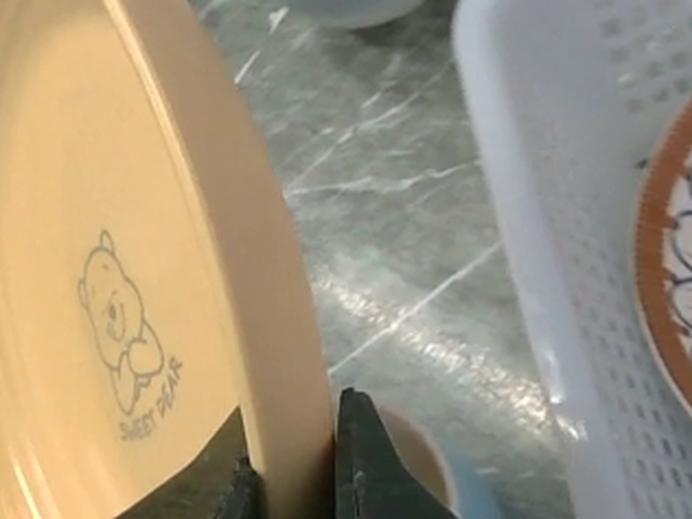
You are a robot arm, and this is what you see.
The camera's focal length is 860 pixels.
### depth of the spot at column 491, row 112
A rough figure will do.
around 29 centimeters

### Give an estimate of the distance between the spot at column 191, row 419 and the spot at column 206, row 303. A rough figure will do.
around 3 centimeters

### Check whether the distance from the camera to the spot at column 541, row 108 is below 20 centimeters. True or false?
false

